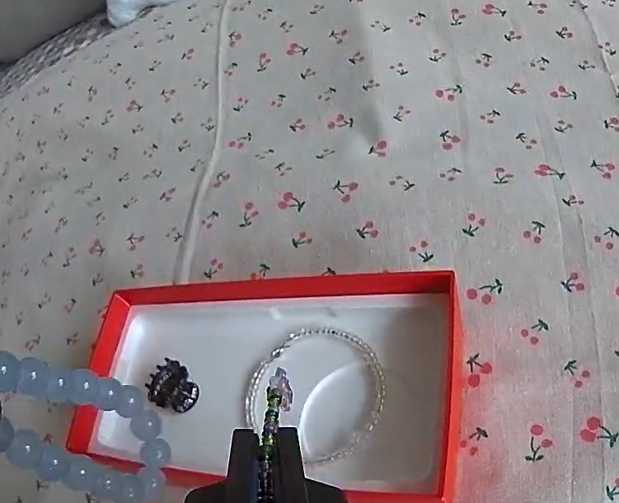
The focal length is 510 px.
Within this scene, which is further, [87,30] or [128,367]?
[87,30]

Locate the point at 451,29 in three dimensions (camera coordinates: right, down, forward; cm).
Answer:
(10.7, -16.7, 34.4)

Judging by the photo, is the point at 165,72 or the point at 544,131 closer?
the point at 544,131

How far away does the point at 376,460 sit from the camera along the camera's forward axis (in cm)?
18.7

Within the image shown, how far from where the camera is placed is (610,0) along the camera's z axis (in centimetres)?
31.2

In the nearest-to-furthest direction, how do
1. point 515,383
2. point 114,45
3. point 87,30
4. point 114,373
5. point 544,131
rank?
point 515,383, point 114,373, point 544,131, point 114,45, point 87,30

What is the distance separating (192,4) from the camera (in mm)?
466

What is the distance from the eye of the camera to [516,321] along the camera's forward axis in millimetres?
235

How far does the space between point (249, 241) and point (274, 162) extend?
63 mm

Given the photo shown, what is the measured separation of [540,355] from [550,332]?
0.043 feet

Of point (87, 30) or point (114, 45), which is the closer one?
point (114, 45)

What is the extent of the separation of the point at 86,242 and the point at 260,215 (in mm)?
150

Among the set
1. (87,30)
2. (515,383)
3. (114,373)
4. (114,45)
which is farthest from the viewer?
(87,30)

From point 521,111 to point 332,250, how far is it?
0.518ft

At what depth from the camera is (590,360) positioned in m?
0.209

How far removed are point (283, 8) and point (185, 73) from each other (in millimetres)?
102

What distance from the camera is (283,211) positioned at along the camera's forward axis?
0.312 m

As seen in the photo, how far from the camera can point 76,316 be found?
334 mm

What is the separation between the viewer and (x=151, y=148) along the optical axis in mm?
411

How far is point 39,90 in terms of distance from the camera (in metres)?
0.484

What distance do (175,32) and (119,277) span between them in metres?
0.252

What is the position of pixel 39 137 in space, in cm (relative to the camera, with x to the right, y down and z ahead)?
(-27.6, -12.7, 46.7)

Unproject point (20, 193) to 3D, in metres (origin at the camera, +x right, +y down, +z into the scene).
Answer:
(-0.297, -0.068, 0.464)
